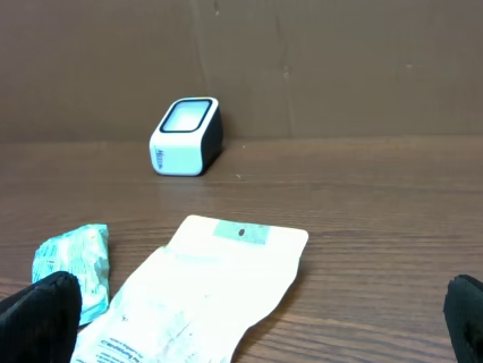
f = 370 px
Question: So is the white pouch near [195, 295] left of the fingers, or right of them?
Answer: left

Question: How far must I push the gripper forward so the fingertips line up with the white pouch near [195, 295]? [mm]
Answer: 165 mm

